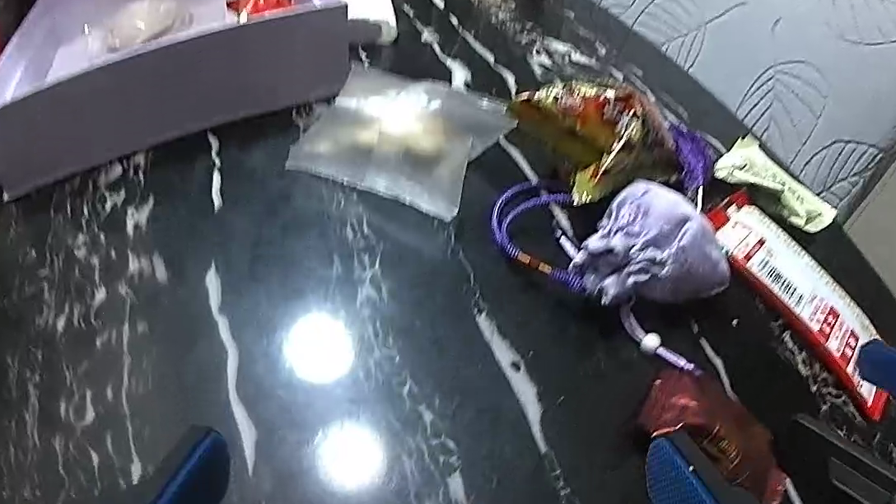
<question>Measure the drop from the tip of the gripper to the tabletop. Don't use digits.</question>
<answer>Thirty-two millimetres</answer>
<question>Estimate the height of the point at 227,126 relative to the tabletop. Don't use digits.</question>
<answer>Zero millimetres</answer>
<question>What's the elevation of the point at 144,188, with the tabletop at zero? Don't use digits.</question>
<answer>Zero millimetres</answer>
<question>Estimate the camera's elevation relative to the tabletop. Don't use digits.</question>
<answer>One hundred fifty-seven millimetres</answer>
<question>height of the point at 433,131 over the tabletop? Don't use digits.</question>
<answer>Twenty-six millimetres</answer>
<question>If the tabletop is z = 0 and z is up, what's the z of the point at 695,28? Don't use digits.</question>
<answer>Sixteen millimetres</answer>
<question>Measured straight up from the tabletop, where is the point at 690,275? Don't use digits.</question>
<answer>Twenty-four millimetres</answer>
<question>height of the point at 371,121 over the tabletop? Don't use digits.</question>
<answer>Thirty millimetres</answer>
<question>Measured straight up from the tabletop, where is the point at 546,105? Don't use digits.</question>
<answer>Forty-three millimetres</answer>
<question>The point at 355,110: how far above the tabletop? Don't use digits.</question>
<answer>Thirty-two millimetres</answer>
